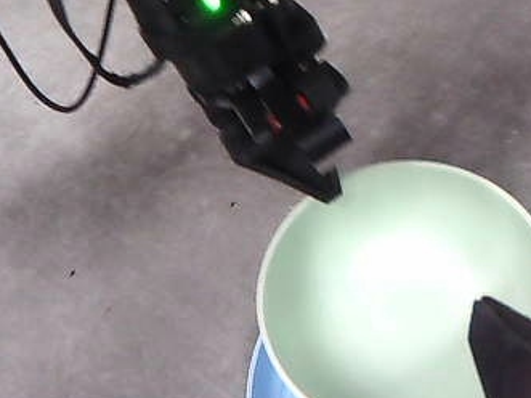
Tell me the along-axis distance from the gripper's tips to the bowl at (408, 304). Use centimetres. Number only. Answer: 21.2
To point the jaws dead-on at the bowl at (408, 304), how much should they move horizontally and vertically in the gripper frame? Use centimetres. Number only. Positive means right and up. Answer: (+10.4, -13.6)
